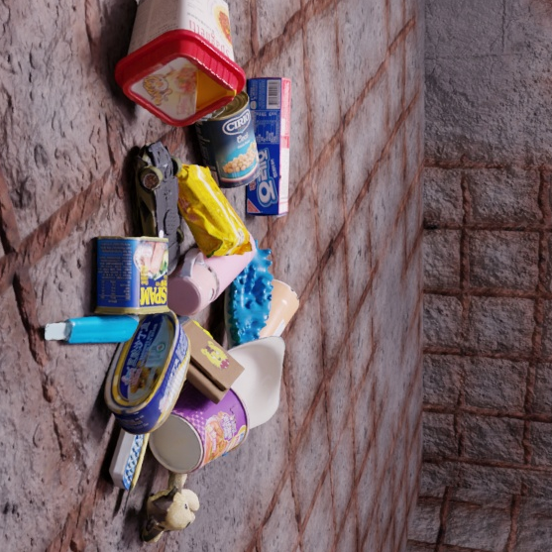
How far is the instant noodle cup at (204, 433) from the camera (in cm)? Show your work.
Edge pixels: (229, 390), (175, 472)
Actual span parallel to the image plane ≈ 12.5 cm
Span in the image = √((229 − 175)² + (472 − 390)²) = 98 px
Focal length ≈ 910 px
Distance = focal length × actual span / span in the image = 910 × 12.5 / 98 = 116.1 cm
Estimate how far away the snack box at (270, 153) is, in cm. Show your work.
Edge pixels: (268, 77), (268, 215)
Actual span parallel to the image plane ≈ 21.3 cm
Span in the image = 215 − 77 = 138 px
Distance = focal length × actual span / span in the image = 910 × 21.3 / 138 = 140.5 cm
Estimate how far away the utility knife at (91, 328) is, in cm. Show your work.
Edge pixels: (43, 329), (136, 328)
Actual span parallel to the image plane ≈ 9.7 cm
Span in the image = √((136 − 43)² + (329 − 328)²) = 93 px
Distance = focal length × actual span / span in the image = 910 × 9.7 / 93 = 94.9 cm
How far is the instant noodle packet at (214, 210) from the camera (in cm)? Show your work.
Edge pixels: (184, 164), (231, 255)
Actual span parallel to the image plane ≈ 12.8 cm
Span in the image = √((231 − 184)² + (255 − 164)²) = 102 px
Distance = focal length × actual span / span in the image = 910 × 12.8 / 102 = 114.2 cm
